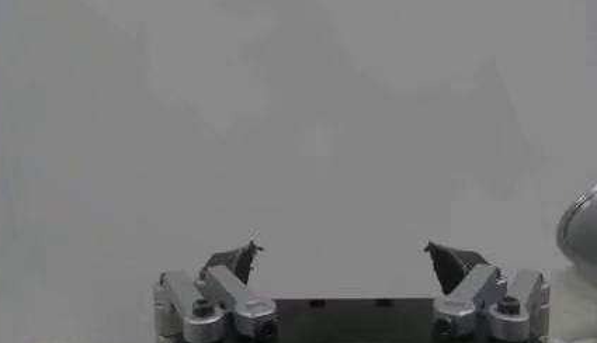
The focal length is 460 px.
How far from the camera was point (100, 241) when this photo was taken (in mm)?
677

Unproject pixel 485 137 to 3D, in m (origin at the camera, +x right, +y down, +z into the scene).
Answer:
(0.252, -0.046, 0.610)

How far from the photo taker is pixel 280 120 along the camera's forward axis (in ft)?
2.082

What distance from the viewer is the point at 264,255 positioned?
0.657 metres

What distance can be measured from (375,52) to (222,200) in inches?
11.52

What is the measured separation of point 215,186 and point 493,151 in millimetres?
384

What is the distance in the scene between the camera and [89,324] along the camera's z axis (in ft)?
2.276

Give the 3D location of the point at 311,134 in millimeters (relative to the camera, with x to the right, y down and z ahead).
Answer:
(18, -51, 633)

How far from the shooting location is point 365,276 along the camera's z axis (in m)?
0.648

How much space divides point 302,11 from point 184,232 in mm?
348

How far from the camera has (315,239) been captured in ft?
2.127

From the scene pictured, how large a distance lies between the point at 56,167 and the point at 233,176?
25.5 cm

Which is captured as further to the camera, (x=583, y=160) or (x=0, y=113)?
(x=0, y=113)

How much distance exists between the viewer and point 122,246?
67.5 cm

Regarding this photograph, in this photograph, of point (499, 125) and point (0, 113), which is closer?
point (499, 125)

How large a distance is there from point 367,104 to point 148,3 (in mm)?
333

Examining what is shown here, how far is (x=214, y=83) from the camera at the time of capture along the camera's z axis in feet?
2.093

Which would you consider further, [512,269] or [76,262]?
[76,262]

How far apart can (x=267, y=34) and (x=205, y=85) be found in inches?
4.33

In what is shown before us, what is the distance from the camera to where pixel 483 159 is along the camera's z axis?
613 millimetres

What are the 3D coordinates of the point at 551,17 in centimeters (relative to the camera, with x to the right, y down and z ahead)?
(33.5, -20.3, 58.5)
